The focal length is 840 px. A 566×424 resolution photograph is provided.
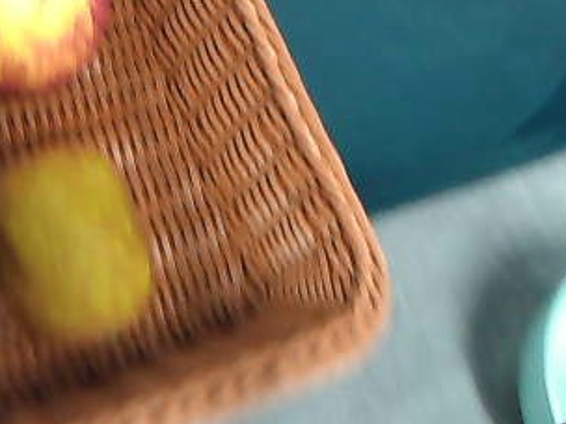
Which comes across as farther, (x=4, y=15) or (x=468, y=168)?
(x=468, y=168)

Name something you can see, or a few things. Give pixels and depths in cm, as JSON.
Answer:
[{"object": "golden fruit", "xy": [71, 244], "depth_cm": 28.5}]

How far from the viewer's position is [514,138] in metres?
0.425

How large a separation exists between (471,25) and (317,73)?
0.096m

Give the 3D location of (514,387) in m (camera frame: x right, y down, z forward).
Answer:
(0.104, 0.079, 0.378)

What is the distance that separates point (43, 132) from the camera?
1.151 feet

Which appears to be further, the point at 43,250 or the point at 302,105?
the point at 302,105

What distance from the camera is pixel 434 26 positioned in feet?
1.438

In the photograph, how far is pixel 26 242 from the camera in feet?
0.935

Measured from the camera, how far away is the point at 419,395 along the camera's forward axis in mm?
362

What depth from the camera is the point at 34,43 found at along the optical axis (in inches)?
11.99

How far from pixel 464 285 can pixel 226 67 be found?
0.484 feet

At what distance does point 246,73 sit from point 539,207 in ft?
0.553

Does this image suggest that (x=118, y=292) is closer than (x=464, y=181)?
Yes

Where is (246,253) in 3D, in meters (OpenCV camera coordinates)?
(-0.015, 0.018, 0.351)

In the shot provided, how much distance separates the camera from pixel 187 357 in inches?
12.27

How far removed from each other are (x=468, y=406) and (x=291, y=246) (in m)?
0.111

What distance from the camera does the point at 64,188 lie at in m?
0.290
